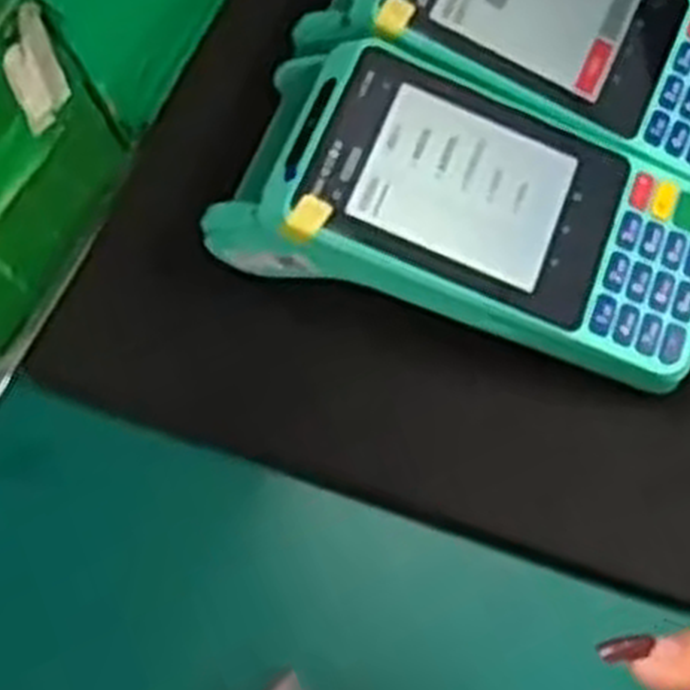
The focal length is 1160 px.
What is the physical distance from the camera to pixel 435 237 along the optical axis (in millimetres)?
374

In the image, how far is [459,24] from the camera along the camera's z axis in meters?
0.395

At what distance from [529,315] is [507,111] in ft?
0.238

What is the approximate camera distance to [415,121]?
0.382m

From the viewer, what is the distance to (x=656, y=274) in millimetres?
379

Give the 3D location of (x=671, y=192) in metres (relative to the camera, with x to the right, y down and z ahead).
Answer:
(0.113, -0.052, 0.388)

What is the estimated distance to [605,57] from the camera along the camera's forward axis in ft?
1.307

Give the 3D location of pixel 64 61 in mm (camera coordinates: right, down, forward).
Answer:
(-95, -97, 399)

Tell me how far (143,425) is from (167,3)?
0.157 metres

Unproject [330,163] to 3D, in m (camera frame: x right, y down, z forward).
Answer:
(-0.005, -0.060, 0.376)

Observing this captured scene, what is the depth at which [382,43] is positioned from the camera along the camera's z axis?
1.272 feet

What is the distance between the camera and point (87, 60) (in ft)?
1.350

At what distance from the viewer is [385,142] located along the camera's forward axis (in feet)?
1.243

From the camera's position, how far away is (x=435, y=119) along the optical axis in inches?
15.08

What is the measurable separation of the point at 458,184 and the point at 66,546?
6.97 inches

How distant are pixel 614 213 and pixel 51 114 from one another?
7.69 inches
